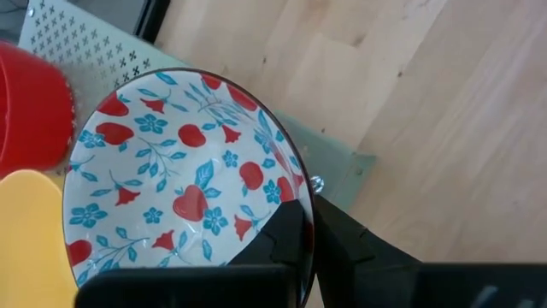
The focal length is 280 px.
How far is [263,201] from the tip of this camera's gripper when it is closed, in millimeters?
29

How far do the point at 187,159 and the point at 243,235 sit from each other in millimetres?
49

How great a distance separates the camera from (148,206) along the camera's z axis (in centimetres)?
14.9

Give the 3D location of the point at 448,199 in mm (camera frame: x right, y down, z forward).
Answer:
(144, 36, 229)

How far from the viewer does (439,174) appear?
0.756 feet

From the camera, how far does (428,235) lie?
0.236 meters

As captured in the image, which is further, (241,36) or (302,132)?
(241,36)

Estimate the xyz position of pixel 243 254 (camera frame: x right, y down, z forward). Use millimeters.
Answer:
(-7, 22, 63)

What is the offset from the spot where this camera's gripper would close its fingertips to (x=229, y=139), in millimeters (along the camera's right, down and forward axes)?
(-33, -28, 27)

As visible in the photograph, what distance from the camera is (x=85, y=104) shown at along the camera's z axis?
0.206 metres

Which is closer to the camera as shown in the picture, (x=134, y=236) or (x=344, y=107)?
(x=134, y=236)

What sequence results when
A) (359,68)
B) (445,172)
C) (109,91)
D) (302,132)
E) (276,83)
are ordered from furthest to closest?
(276,83) > (359,68) > (445,172) > (109,91) > (302,132)

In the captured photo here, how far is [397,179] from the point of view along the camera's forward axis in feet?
0.802

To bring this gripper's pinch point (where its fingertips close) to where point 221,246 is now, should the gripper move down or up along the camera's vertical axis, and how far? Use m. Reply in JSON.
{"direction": "down", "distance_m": 0.027}

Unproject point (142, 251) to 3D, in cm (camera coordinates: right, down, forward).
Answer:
(-7.0, 4.9, 14.4)

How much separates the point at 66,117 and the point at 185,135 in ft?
0.446

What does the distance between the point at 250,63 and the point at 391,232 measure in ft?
0.717

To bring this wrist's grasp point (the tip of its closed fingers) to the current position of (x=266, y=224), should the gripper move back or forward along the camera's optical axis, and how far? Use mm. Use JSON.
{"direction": "back", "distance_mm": 30}

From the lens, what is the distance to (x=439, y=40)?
225 millimetres

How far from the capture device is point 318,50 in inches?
10.49

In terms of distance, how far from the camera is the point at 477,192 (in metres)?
0.220

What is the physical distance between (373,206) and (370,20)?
0.167m

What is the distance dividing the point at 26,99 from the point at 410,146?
0.290 m

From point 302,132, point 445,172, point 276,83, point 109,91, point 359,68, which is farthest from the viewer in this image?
point 276,83

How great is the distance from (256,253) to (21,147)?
0.215 m

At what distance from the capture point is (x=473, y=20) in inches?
8.46

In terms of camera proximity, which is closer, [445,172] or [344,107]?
[445,172]
